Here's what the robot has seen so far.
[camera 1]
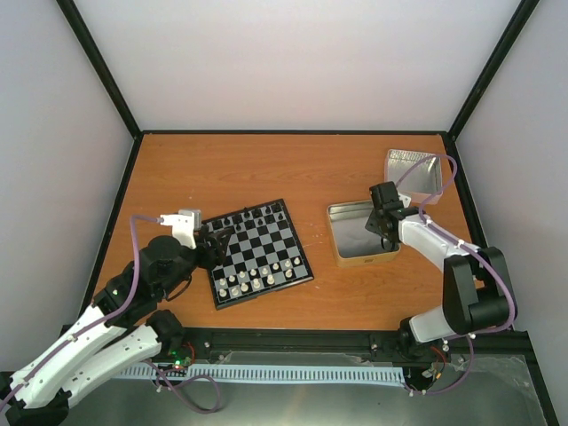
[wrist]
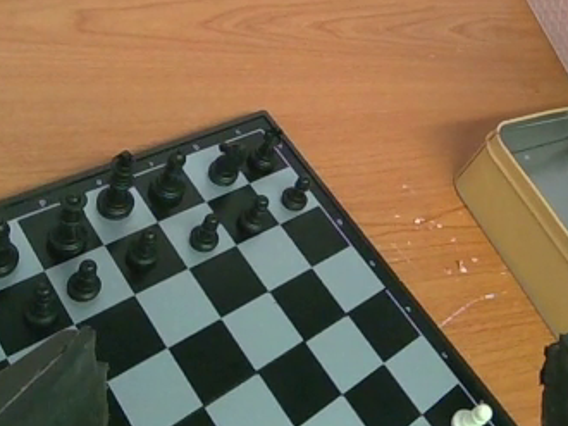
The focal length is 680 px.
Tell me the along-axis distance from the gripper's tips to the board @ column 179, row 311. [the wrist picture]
Around 19.3cm forward.
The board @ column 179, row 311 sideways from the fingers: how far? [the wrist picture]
7.1cm left.
